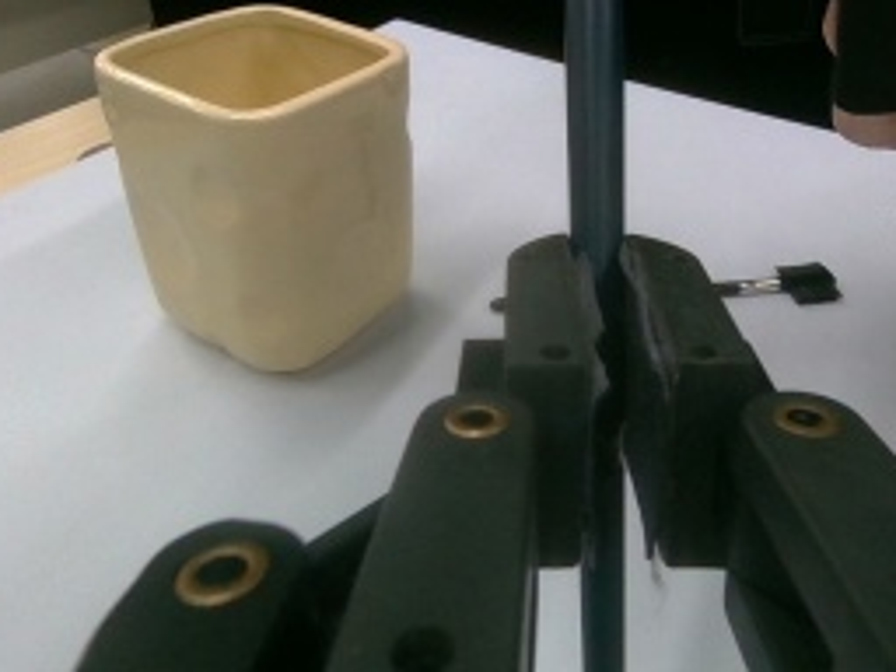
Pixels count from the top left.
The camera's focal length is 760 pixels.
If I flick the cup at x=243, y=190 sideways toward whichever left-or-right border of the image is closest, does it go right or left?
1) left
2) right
1
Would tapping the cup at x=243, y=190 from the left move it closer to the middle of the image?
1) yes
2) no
1
